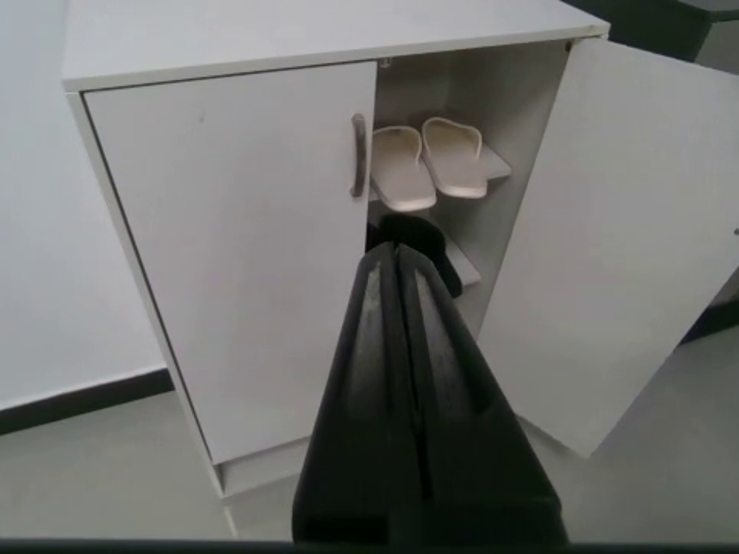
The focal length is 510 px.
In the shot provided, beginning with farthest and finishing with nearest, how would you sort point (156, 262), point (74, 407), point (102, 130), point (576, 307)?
point (74, 407) → point (576, 307) → point (156, 262) → point (102, 130)

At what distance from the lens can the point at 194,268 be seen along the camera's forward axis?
529 mm

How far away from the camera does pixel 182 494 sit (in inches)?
36.72

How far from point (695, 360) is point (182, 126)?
131.6 cm

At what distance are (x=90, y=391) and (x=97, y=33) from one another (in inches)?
31.31

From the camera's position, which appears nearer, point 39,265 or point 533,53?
point 533,53

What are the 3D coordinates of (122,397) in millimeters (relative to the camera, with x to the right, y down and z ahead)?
(-516, 252, 1033)

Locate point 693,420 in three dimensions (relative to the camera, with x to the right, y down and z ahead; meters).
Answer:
(0.724, 0.322, 1.141)

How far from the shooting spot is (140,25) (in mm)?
430

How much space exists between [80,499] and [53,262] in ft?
1.50

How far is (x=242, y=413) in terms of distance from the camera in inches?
29.34

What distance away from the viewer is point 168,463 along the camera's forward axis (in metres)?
0.97

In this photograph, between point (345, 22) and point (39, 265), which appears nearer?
point (345, 22)

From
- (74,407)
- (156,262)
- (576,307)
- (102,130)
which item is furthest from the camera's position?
(74,407)

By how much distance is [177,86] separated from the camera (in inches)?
15.87

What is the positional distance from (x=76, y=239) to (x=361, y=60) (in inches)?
22.45

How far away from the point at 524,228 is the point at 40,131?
0.67 meters

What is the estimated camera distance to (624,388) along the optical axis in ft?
2.57

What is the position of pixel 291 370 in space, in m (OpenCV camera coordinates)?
(-0.112, 0.133, 0.720)

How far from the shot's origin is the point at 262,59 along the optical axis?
1.349ft

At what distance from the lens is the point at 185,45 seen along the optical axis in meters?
0.41

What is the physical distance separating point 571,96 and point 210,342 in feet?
1.68

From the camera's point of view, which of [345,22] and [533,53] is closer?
[345,22]
